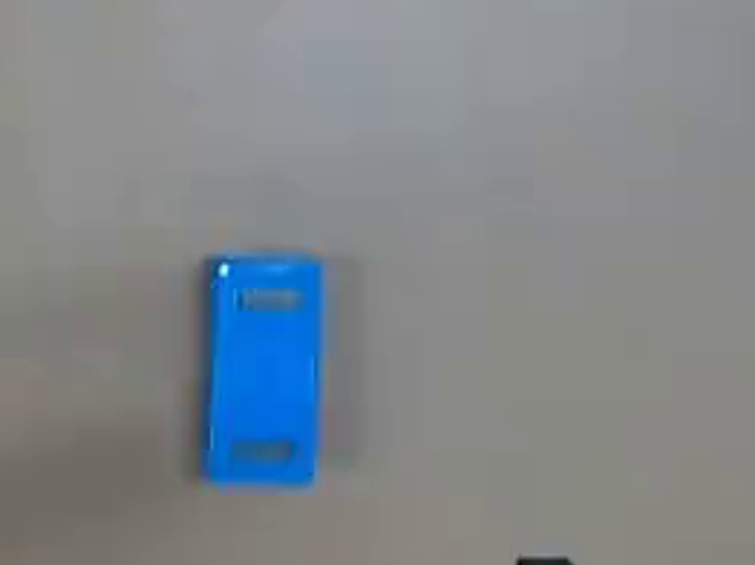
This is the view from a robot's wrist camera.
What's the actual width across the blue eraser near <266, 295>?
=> 2.0 inches
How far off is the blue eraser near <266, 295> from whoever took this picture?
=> 20.9 inches
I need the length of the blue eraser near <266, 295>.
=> 4.3 inches
